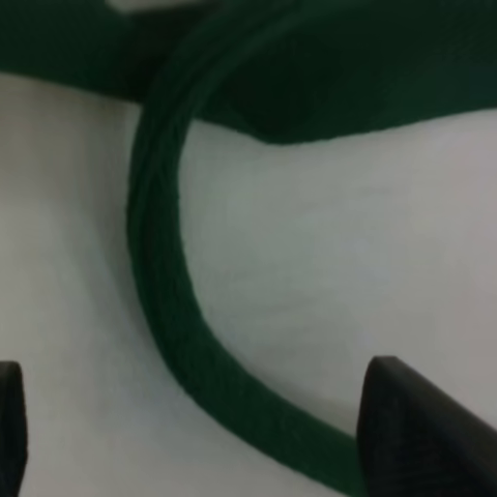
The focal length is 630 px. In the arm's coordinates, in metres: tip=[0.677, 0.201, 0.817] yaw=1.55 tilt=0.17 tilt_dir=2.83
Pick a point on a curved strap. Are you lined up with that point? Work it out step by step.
Curved strap: at (172, 299)
Spot straight below the gripper: (176, 299)
Error right in the picture ≈ -0.001 m
Error up in the picture ≈ 0.000 m
Picture right, in the arm's axes = (cos(yaw), sin(yaw)) = (cos(1.55), sin(1.55)) = (0.021, 1.000)
Picture up, in the arm's axes = (-sin(yaw), cos(yaw)) = (-1.000, 0.021)
Move = error right × picture right + error up × picture up = -0.001 × (0.021, 1.000) + 0.000 × (-1.000, 0.021) = (0.000, -0.001) m
Target = tip + move = (0.677, 0.201) + (0.000, -0.001) = (0.677, 0.200) m
Length of the move = √(0.000² + (-0.001)²) = 0.001 m
Lined up (within 0.02 m)? 0.001 < 0.02, so yes
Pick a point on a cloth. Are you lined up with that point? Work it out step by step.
Cloth: at (155, 233)
Spot straight below the gripper: (176, 299)
Error right in the picture ≈ -0.005 m
Error up in the picture ≈ 0.020 m
Picture right, in the arm's axes = (cos(yaw), sin(yaw)) = (cos(1.55), sin(1.55)) = (0.021, 1.000)
Picture up, in the arm's axes = (-sin(yaw), cos(yaw)) = (-1.000, 0.021)
Move = error right × picture right + error up × picture up = -0.005 × (0.021, 1.000) + 0.020 × (-1.000, 0.021) = (-0.020, -0.005) m
Target = tip + move = (0.677, 0.201) + (-0.020, -0.005) = (0.657, 0.196) m
Length of the move = √((-0.020)² + (-0.005)²) = 0.021 m
Lined up (within 0.02 m)? 0.021 ≥ 0.02, so no
